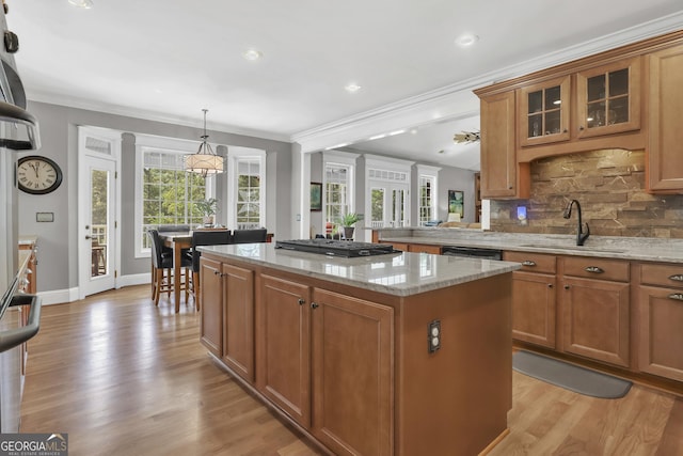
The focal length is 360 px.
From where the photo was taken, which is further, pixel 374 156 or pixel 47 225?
pixel 374 156

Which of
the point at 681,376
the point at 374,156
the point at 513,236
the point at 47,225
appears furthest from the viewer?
the point at 374,156

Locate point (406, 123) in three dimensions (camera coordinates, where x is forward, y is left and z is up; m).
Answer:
(4.81, -0.87, 1.42)

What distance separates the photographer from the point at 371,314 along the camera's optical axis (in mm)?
1387

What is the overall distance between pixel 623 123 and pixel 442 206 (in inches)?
289

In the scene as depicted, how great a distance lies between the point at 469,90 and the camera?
13.1 ft

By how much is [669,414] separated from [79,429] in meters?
3.30

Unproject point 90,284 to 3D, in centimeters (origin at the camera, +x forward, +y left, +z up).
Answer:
(504, 356, -80)

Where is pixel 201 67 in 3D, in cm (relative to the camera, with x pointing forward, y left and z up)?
(375, 148, 169)

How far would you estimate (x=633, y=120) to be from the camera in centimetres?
264

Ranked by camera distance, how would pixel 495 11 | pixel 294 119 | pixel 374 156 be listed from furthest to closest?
pixel 374 156 > pixel 294 119 > pixel 495 11

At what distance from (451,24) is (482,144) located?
1.18 m

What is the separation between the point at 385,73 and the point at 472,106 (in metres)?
1.04

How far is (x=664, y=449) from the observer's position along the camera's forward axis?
1757mm

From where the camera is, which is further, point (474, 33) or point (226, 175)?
point (226, 175)

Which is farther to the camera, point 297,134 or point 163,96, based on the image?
point 297,134

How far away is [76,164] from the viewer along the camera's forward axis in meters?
4.79

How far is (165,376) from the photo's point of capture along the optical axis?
252cm

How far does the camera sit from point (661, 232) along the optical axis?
2799 mm

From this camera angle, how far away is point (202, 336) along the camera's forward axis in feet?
9.21

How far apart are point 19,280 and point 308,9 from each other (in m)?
2.51

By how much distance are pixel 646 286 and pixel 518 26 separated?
2166 mm

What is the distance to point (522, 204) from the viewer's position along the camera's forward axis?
3.61m
